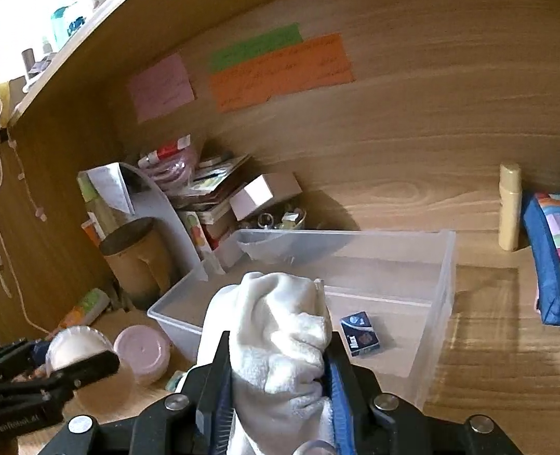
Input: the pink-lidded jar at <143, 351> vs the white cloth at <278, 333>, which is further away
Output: pink-lidded jar
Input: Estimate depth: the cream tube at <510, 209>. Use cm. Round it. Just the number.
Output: 28
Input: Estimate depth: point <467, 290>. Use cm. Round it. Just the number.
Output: 28
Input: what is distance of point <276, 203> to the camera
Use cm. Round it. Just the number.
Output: 43
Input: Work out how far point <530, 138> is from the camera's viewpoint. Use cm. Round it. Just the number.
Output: 27
